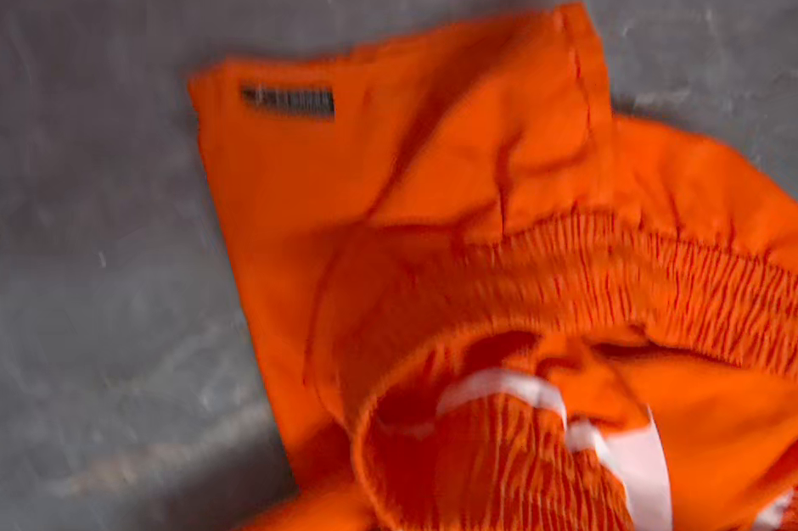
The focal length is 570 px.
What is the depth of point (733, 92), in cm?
30.1
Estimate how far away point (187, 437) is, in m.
0.246
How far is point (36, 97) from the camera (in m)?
0.254
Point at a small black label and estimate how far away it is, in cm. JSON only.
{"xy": [278, 100], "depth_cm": 24.8}
